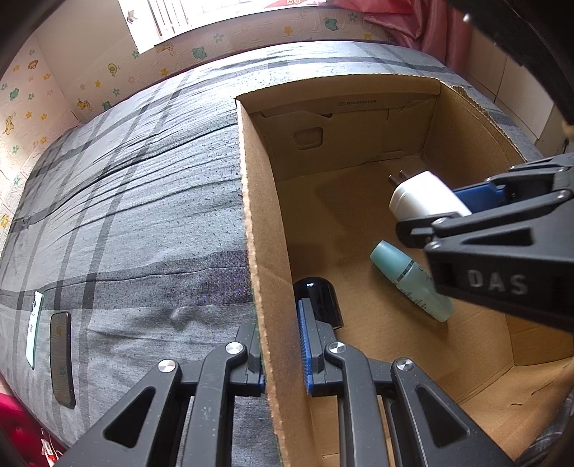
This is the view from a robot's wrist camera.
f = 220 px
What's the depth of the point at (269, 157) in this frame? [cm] 21.3
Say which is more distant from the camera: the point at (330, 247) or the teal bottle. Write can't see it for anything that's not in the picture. point at (330, 247)
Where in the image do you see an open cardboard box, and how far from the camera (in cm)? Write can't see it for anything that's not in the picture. (266, 252), 9.5 cm
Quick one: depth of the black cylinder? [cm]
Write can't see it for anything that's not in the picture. 15.3
